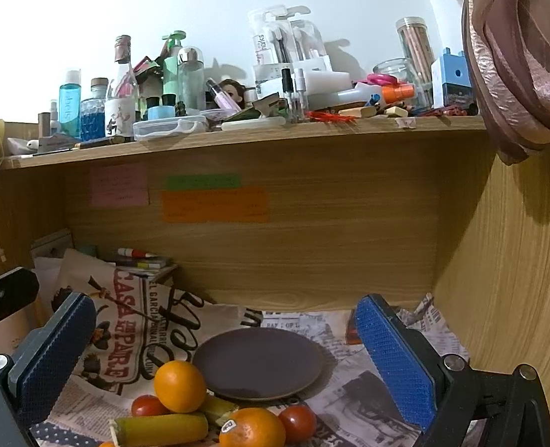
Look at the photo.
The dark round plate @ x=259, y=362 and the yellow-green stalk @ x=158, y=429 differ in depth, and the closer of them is the yellow-green stalk.
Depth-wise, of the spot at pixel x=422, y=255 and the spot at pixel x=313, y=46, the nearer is the spot at pixel x=313, y=46.
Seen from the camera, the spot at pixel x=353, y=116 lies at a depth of 0.300 m.
